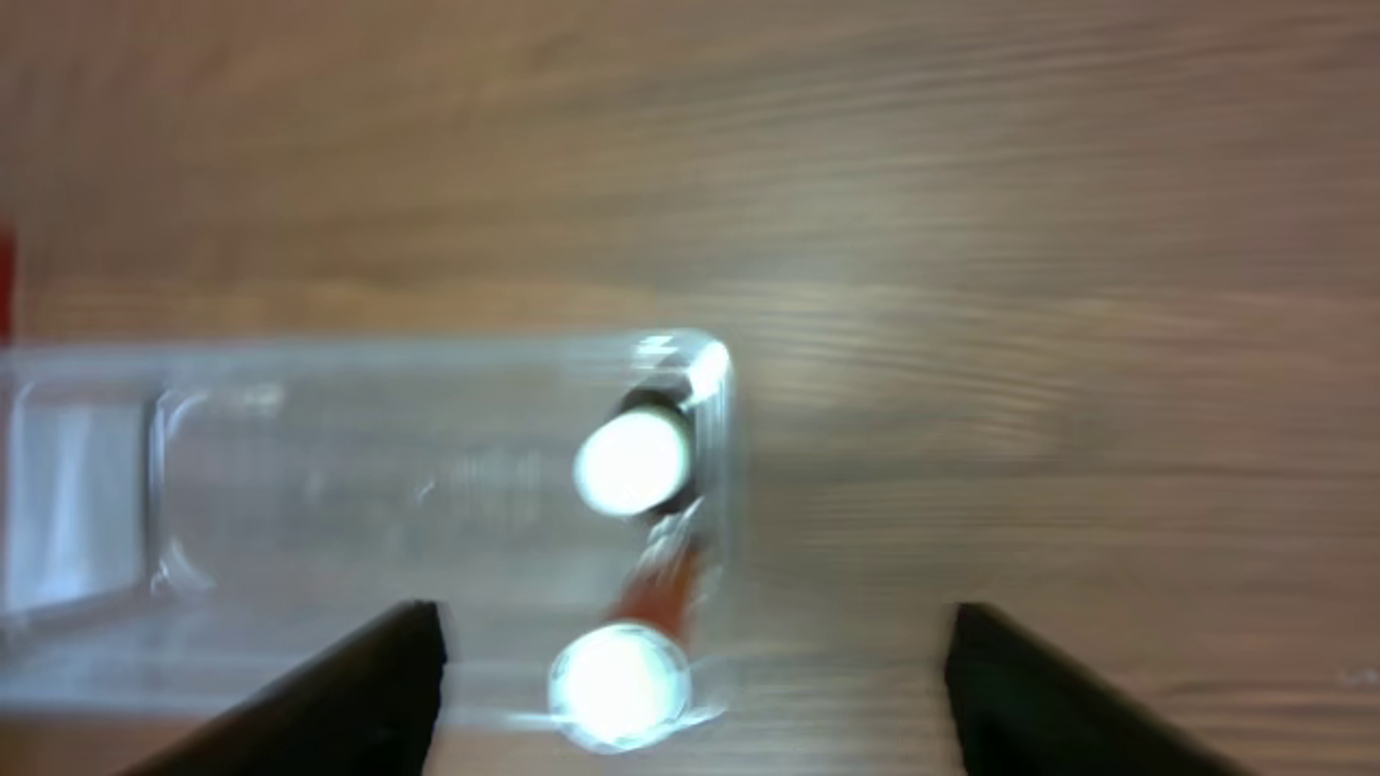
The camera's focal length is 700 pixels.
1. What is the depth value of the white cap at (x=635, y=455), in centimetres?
About 21.5 centimetres
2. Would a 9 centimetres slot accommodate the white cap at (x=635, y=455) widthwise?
Yep
